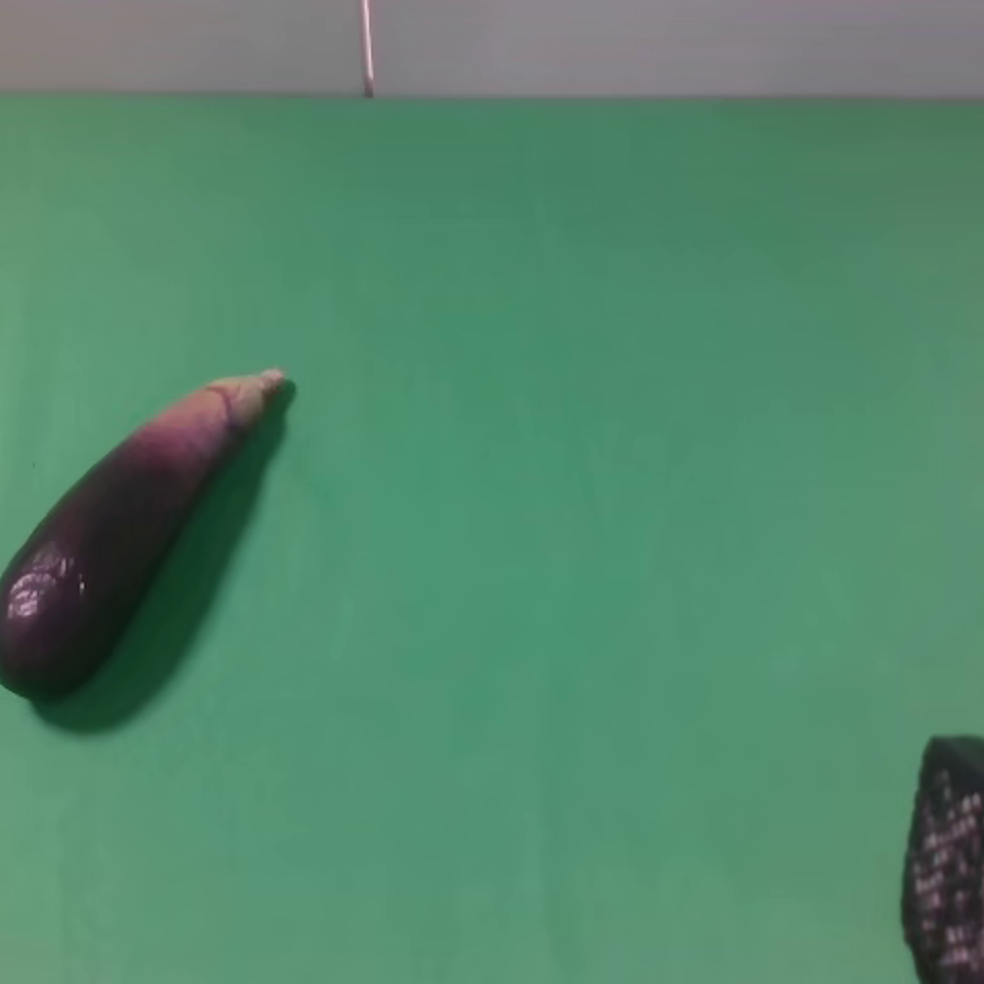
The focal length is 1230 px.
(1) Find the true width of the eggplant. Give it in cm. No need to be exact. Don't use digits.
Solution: four centimetres
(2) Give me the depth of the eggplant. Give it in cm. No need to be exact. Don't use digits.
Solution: forty-one centimetres
